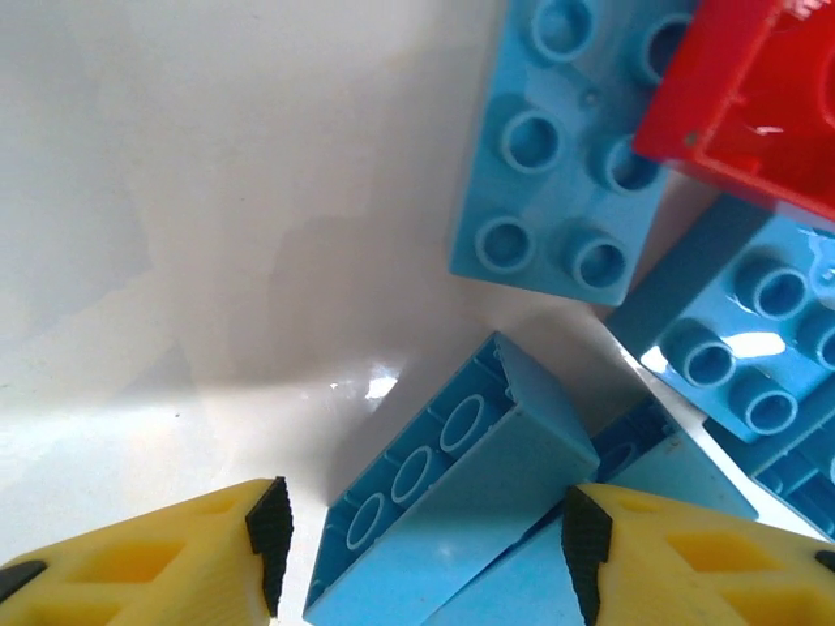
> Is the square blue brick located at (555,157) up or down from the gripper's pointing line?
up
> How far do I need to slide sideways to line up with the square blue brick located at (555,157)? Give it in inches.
0.7 in right
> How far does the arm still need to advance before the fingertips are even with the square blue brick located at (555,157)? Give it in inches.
0.4 in
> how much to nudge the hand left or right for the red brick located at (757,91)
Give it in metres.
0.036 m right
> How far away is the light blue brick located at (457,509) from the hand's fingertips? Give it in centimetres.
0.7 cm
